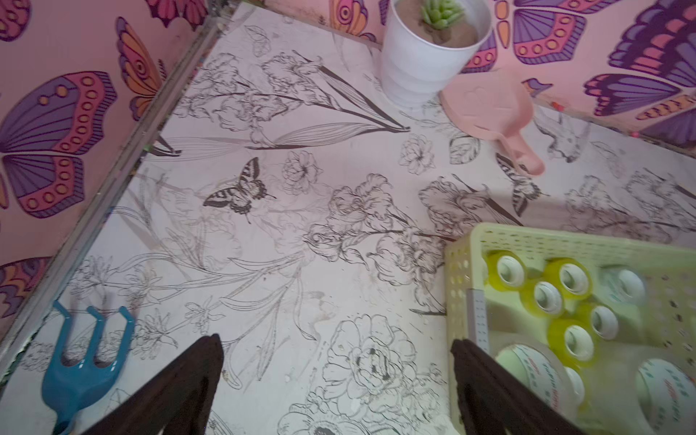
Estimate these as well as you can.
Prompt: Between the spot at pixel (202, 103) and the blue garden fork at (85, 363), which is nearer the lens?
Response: the blue garden fork at (85, 363)

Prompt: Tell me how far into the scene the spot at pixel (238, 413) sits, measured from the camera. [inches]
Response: 10.0 inches

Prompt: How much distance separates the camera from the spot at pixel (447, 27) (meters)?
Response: 0.297 meters

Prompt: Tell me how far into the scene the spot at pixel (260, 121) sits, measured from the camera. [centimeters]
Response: 35.8 centimeters

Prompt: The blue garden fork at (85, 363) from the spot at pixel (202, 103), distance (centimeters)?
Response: 32.3 centimeters

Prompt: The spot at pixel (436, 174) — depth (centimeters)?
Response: 35.9 centimeters

